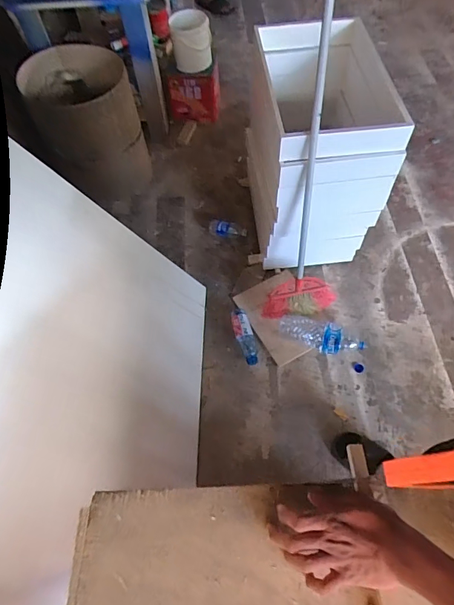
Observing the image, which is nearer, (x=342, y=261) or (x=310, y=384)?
(x=310, y=384)

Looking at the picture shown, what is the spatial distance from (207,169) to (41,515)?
156.7 cm

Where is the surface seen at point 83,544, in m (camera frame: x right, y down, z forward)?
(-0.185, 0.312, 0.522)

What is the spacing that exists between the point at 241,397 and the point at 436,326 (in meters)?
0.758

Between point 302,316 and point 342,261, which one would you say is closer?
point 302,316

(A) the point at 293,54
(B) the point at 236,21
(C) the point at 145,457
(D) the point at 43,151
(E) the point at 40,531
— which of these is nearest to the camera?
(E) the point at 40,531

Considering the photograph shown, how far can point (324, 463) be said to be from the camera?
4.193 feet

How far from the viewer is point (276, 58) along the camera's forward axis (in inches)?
54.29

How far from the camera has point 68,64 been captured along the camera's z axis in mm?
1571

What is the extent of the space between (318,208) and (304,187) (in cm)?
12.6

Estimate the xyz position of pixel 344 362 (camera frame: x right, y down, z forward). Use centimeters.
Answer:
(41.2, 21.2, 142.8)

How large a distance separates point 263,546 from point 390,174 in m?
1.066

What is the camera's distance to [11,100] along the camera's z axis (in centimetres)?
141.8

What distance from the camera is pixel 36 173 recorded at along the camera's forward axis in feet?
3.322

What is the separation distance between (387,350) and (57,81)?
1620mm

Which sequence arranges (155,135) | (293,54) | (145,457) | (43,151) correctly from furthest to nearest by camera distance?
1. (155,135)
2. (43,151)
3. (293,54)
4. (145,457)

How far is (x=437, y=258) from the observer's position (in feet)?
5.332

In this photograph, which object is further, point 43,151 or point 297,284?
point 43,151

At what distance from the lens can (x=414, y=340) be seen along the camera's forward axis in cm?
145.4

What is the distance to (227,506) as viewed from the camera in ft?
1.762

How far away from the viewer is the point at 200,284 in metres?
1.539

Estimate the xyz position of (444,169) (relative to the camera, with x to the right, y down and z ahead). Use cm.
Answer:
(97.8, -60.1, 182.9)

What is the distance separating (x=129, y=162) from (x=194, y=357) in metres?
0.846
